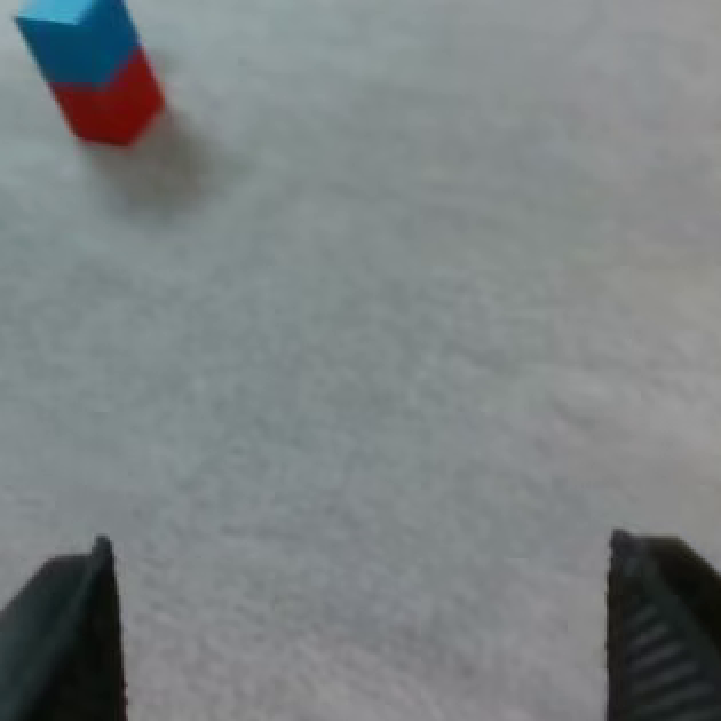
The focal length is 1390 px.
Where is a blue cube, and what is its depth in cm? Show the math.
Position in the image: (78, 33)
Opposite edges: (32, 53), (124, 7)
Span in pixels = √((124 − 32)² + (53 − 7)²) = 103 px
Actual span ≈ 5.2 cm
Distance from the camera = focal length × actual span / span in pixels = 1390 × 5.2 / 103 = 70.2 cm
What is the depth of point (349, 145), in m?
0.674
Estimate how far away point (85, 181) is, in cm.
70.9
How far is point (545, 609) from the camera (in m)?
0.466
